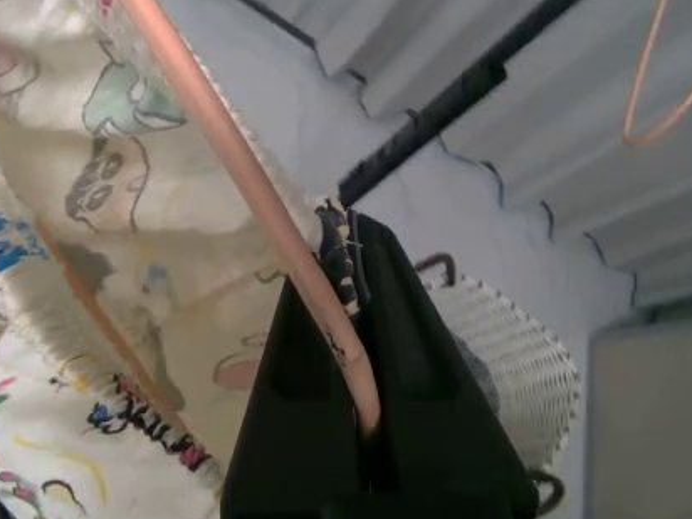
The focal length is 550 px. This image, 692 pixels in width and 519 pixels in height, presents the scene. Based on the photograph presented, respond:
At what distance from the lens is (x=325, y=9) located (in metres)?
1.317

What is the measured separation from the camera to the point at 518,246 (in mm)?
1555

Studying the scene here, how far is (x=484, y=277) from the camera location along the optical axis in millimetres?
1459

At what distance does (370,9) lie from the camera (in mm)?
1244

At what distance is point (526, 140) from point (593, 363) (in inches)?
24.86

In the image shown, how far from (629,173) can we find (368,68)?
684mm

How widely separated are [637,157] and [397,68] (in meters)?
0.600

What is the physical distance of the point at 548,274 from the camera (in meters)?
1.580

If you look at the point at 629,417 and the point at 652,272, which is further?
the point at 652,272

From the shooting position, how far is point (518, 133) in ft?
4.684

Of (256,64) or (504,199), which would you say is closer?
(256,64)

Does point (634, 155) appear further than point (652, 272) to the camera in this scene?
No

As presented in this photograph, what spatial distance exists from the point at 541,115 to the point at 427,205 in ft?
1.130

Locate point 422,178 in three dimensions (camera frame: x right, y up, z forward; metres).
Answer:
(0.196, 0.212, 1.456)

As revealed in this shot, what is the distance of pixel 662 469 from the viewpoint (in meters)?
1.291

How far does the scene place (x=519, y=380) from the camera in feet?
3.088

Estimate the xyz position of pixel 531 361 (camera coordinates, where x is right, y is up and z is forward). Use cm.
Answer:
(29.7, -16.6, 91.9)

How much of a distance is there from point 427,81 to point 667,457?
3.333 feet

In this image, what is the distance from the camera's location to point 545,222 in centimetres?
163.5

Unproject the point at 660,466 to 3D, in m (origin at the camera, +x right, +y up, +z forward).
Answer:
(0.700, -0.462, 1.295)

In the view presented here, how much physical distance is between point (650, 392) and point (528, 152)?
658 mm
